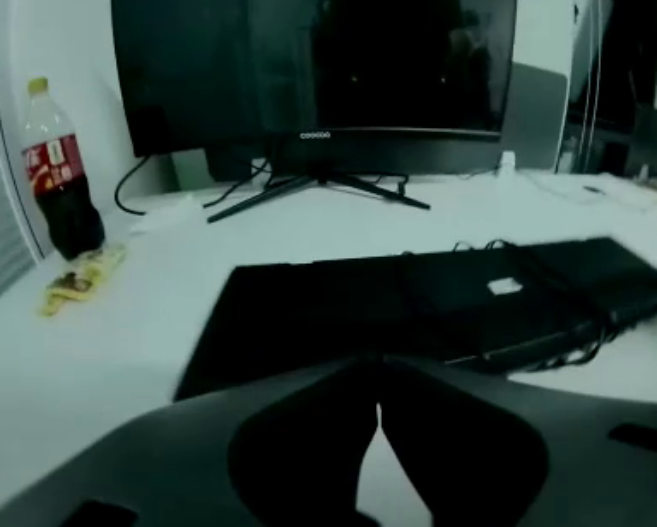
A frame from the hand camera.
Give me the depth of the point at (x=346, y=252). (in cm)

Measured from the camera, the point at (x=346, y=252) is 28.9 centimeters away.

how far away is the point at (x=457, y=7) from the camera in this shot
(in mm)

The camera sees the point at (x=457, y=7) at a depth of 222 millimeters.

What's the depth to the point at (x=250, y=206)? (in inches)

Measured from the camera, the point at (x=250, y=206) is 16.4 inches away.

